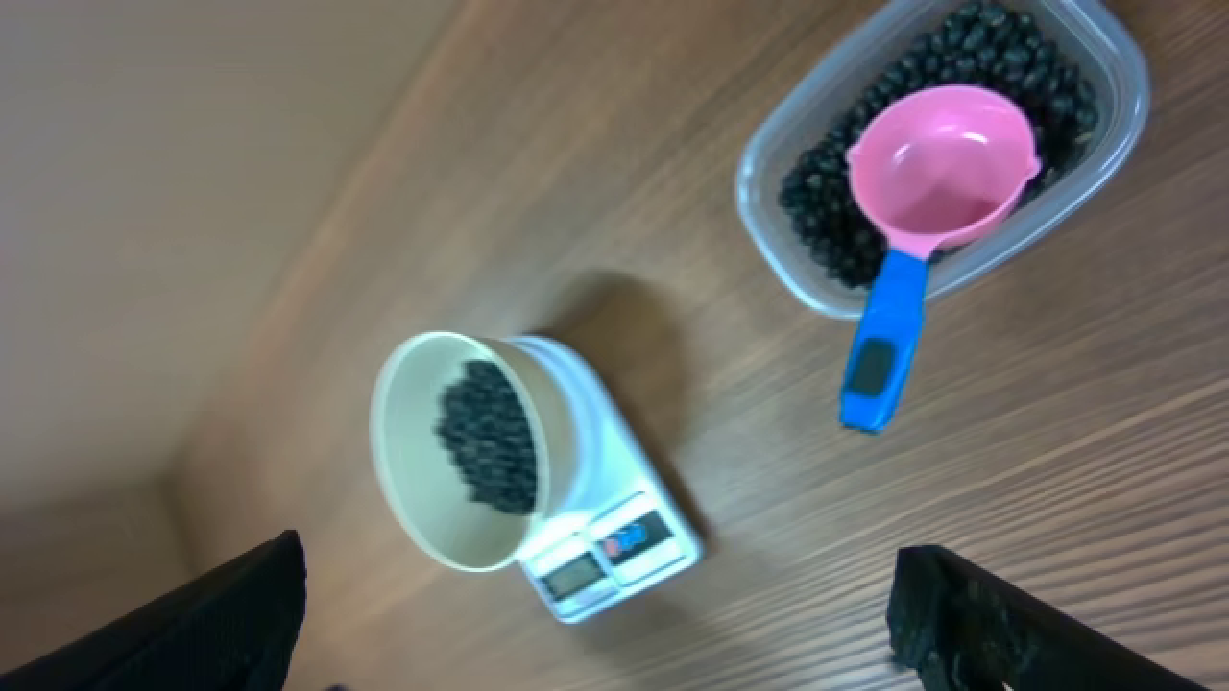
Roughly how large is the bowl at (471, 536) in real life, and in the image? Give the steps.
Actual size: about 16.6 cm
Edges: (473, 336), (473, 571)
Size in the image = 571 - 336 = 235 px
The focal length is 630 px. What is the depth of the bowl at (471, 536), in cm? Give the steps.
Distance = focal length * actual size / size in the image = 630 * 16.6 / 235 = 44.5 cm
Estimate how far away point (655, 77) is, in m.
0.424
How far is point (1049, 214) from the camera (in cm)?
25.6
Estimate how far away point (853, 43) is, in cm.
28.7
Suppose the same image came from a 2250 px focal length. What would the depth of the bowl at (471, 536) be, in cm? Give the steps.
Distance = focal length * actual size / size in the image = 2250 * 16.6 / 235 = 158.9 cm
